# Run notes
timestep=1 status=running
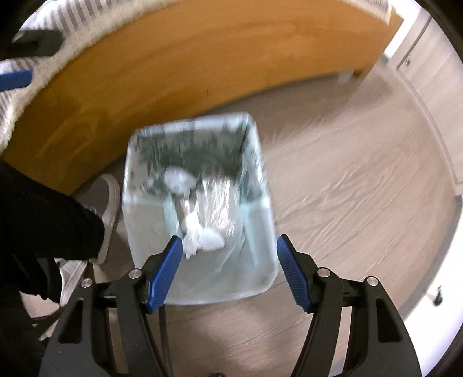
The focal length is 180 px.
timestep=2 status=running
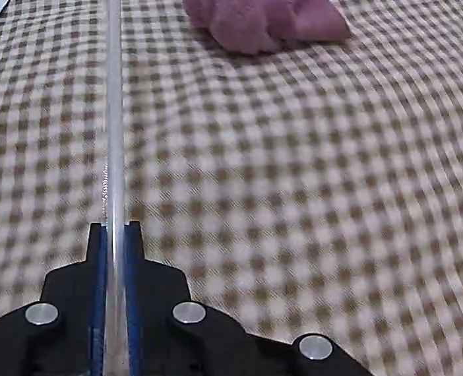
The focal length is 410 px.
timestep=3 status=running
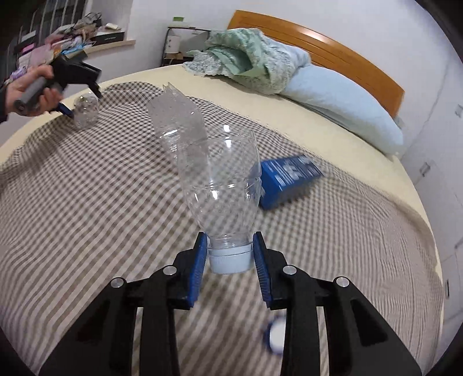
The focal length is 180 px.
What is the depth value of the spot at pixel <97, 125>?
295 millimetres

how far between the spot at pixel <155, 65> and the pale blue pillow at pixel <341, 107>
1675 millimetres

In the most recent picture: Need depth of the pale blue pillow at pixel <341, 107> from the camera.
723 millimetres

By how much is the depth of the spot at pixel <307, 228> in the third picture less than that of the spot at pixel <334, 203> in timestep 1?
127 millimetres

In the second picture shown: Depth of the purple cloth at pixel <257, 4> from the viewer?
222 millimetres

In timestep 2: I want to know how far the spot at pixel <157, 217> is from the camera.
179 millimetres

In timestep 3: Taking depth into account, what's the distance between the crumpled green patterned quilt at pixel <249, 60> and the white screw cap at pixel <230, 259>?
829 millimetres

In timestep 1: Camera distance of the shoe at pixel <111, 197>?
408 millimetres

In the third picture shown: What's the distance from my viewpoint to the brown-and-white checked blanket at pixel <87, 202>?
185 millimetres

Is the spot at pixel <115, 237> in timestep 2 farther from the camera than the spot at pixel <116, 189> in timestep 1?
No

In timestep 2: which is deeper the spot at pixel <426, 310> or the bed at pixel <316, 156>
The bed at pixel <316, 156>

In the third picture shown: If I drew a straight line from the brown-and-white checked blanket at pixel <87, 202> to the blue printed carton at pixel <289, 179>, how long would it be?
297 millimetres

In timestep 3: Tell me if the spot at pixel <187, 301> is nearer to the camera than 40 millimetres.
No

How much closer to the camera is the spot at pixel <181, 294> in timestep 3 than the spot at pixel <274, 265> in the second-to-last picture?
108 millimetres

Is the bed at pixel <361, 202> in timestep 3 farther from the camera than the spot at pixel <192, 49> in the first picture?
Yes

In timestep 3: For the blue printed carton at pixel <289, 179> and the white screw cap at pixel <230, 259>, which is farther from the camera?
The blue printed carton

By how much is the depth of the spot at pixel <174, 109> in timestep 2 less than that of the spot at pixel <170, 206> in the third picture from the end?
150 millimetres

